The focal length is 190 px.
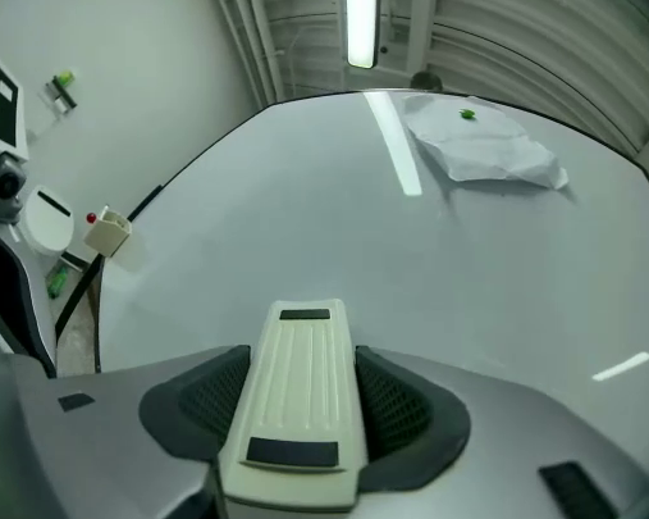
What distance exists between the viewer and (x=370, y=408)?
8.6 cm

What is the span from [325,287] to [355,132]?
292mm

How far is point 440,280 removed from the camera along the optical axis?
0.140m

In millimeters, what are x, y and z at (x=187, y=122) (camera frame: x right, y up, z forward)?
(-1291, 1323, 1332)

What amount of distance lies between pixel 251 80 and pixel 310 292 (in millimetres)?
2404

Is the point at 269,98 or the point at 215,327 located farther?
the point at 269,98

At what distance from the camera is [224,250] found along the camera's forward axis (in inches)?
8.76

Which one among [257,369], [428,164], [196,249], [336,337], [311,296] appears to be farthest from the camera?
[196,249]

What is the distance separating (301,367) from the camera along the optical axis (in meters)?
0.094

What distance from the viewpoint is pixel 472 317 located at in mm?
120

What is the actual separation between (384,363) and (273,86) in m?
2.329

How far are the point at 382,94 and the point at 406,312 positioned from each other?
54.5 centimetres

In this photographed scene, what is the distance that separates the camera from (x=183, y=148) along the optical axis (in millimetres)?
1458

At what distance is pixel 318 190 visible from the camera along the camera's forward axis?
0.777 feet

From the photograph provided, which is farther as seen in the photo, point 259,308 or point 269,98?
point 269,98

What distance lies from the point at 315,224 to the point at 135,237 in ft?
1.653

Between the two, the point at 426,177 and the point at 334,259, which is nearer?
the point at 334,259

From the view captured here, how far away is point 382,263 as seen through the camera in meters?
0.161

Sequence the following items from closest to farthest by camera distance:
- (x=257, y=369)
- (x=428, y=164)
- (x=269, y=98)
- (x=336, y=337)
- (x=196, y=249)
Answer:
(x=257, y=369)
(x=336, y=337)
(x=428, y=164)
(x=196, y=249)
(x=269, y=98)

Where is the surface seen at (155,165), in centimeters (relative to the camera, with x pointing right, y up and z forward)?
(-161.4, 89.9, 133.5)

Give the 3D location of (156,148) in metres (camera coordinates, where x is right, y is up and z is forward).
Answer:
(-1.548, 1.042, 1.250)

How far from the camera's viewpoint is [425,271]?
147 millimetres

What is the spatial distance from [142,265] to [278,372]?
367mm
